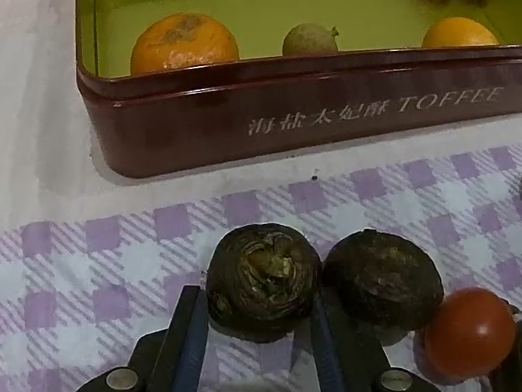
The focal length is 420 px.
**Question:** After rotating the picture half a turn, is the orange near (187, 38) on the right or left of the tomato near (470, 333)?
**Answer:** Right.

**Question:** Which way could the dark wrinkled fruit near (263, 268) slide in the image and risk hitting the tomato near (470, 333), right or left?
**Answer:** Right.

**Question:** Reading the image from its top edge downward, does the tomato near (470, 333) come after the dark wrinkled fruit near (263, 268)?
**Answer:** Yes.

